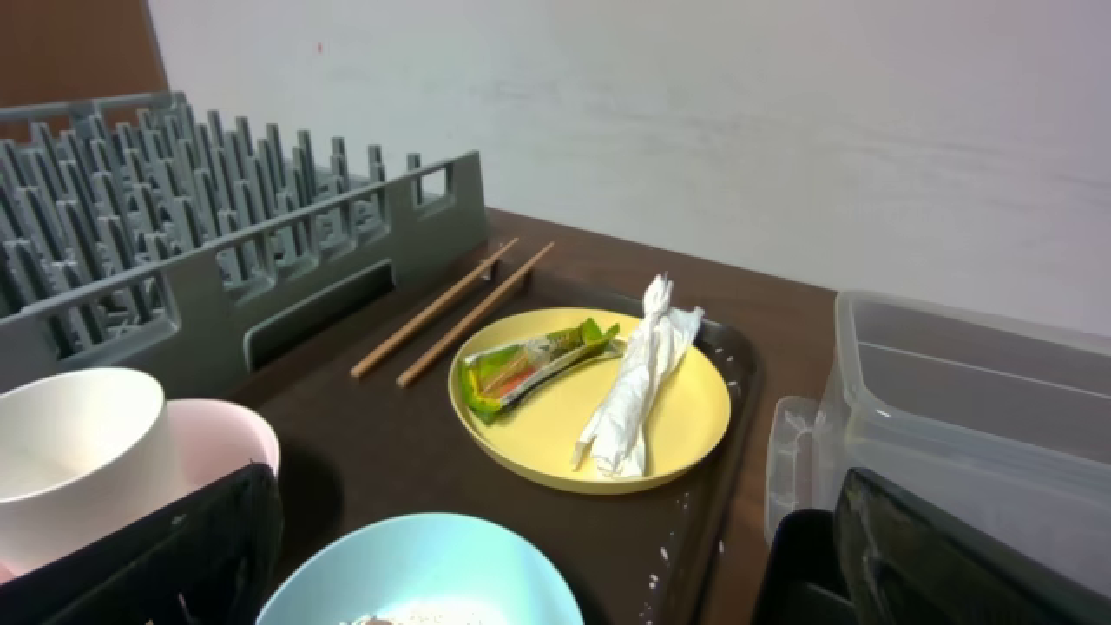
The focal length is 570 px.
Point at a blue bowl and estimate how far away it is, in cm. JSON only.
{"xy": [422, 556], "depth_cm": 23.9}
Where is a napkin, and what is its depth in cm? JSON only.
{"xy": [662, 339], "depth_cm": 40.6}
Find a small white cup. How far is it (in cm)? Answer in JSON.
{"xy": [82, 445], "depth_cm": 27.6}
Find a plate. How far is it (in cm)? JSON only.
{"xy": [530, 436], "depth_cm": 34.8}
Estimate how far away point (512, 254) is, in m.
0.597
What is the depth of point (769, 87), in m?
0.521
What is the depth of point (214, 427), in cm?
29.1
